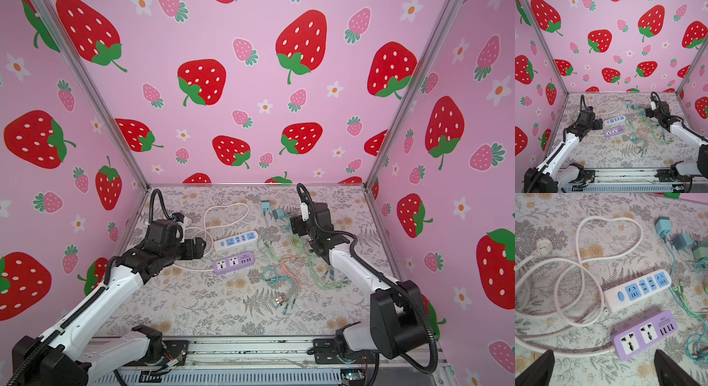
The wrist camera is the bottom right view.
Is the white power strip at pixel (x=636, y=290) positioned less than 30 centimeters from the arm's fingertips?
yes

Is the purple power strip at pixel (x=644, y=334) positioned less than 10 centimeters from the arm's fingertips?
no

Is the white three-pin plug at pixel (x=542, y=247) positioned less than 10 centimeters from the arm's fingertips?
no

